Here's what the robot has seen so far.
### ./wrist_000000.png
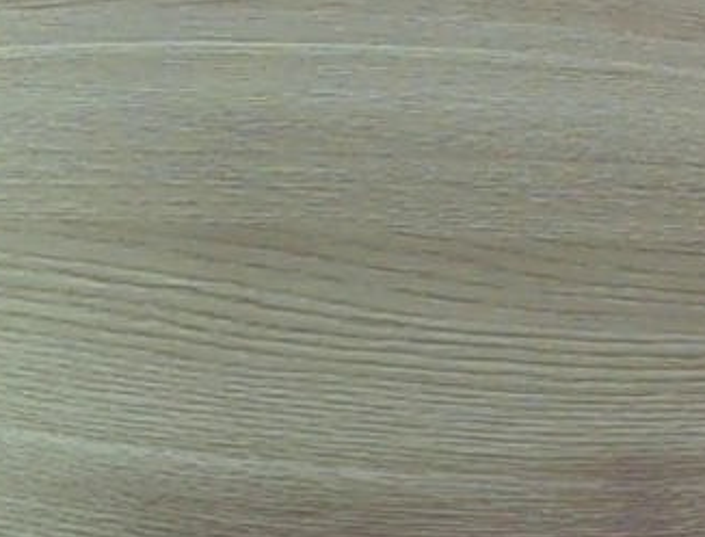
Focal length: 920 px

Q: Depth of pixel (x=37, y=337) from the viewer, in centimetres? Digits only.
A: 19.8
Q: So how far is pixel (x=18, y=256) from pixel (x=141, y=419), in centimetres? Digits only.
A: 5.6
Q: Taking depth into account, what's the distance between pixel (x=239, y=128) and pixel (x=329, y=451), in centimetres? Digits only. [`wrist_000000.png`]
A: 9.6
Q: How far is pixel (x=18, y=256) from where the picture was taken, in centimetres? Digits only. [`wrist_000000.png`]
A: 21.2
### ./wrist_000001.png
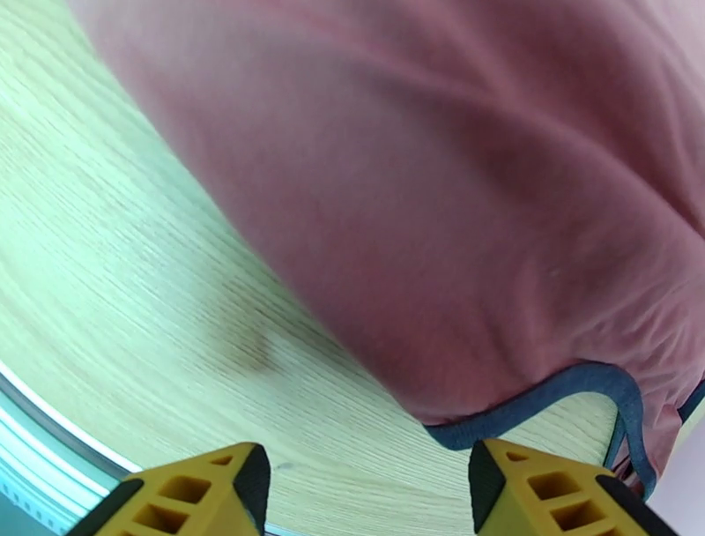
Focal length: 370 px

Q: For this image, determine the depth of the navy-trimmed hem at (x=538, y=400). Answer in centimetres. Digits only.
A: 13.9
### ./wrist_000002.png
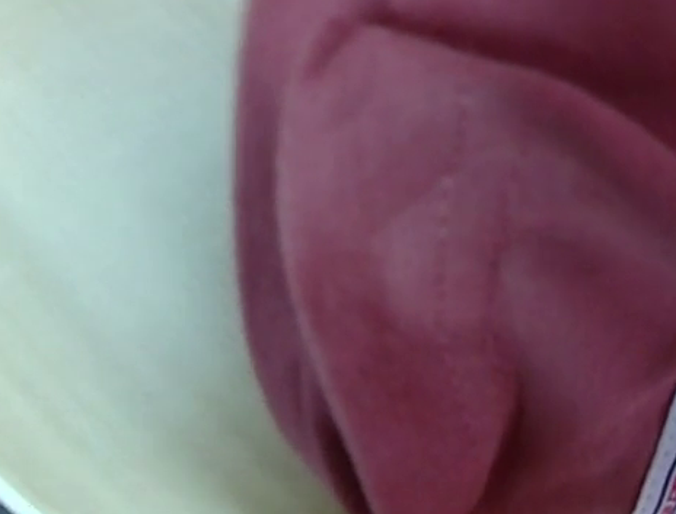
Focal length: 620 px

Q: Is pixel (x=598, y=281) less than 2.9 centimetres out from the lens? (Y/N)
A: N
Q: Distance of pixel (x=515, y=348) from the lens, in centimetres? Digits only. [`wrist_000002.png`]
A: 7.6
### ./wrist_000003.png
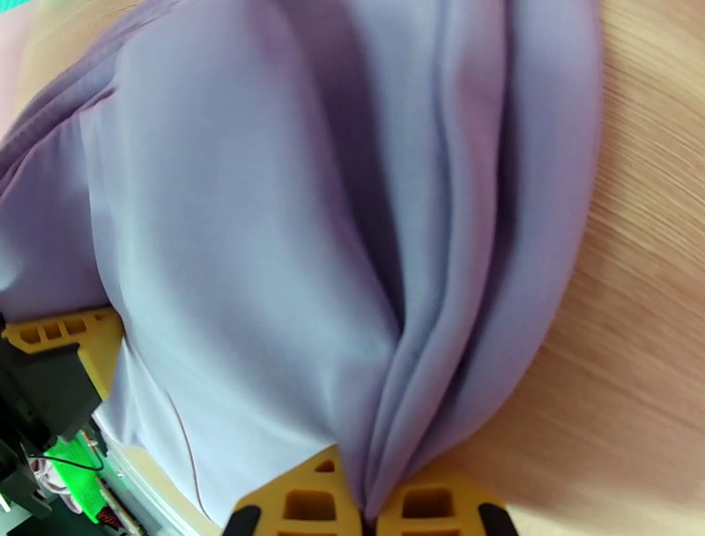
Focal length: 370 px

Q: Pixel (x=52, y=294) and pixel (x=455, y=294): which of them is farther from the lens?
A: pixel (x=52, y=294)
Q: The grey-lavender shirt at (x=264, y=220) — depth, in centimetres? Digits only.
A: 7.4
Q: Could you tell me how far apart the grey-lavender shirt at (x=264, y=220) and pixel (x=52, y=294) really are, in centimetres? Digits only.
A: 11.6
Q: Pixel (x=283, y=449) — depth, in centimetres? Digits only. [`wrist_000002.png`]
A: 8.8
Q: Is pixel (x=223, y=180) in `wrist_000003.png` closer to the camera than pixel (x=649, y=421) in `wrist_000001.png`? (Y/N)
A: Y
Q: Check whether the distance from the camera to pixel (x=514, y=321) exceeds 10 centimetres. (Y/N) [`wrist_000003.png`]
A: N
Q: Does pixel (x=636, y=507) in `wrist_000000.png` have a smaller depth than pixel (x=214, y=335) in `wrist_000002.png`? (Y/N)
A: N
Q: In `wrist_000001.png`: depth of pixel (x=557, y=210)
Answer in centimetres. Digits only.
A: 10.8
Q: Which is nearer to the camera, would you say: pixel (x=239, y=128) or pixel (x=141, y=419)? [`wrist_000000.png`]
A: pixel (x=141, y=419)
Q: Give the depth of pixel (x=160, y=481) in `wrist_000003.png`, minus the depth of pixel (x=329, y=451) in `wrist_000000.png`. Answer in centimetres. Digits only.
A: 4.7
